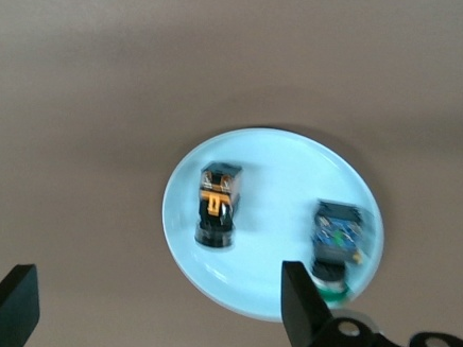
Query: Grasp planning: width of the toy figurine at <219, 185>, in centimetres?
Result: Just about 2.9 cm.
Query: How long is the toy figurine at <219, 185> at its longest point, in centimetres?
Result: It's about 7.0 cm long.
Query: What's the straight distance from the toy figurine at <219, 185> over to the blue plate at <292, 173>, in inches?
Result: About 2.6 in.
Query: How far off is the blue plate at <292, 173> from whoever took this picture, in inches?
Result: Roughly 13.7 in.
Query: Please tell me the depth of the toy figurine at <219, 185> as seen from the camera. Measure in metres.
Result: Maybe 0.328 m.
